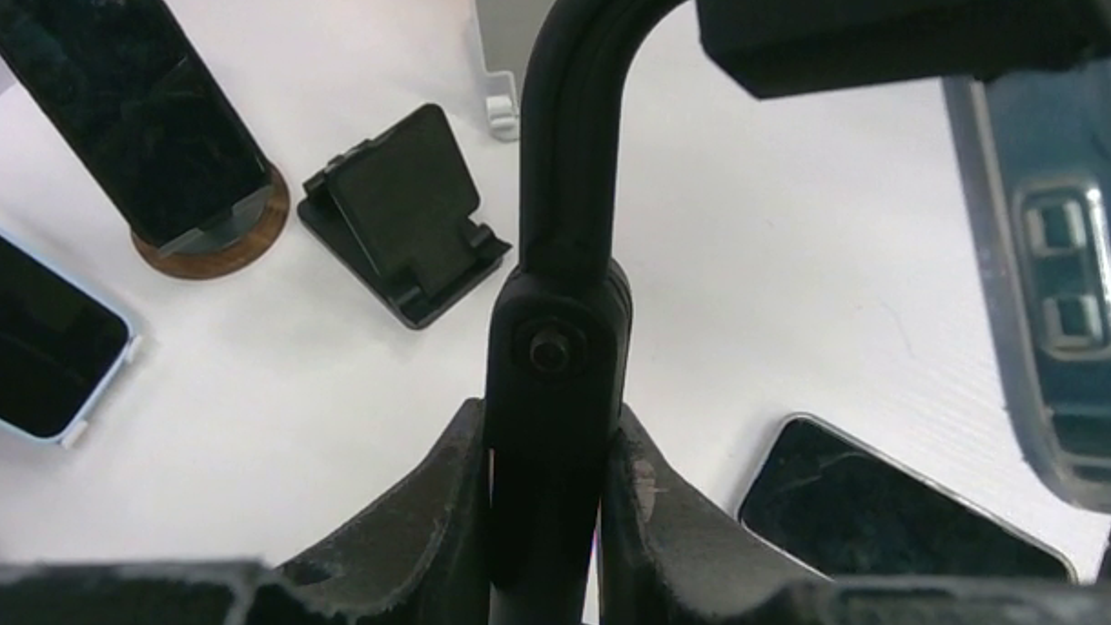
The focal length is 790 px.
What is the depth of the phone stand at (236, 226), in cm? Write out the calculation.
Actual span ≈ 8.6 cm
Edges: (153, 268), (290, 200)
Span in the image = √((290 - 153)² + (268 - 200)²) = 153 px
Distance from the camera = focal length · actual span / span in the image = 790 · 8.6 / 153 = 44.4 cm
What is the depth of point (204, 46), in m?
0.54
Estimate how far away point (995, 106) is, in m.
0.08
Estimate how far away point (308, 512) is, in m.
0.39
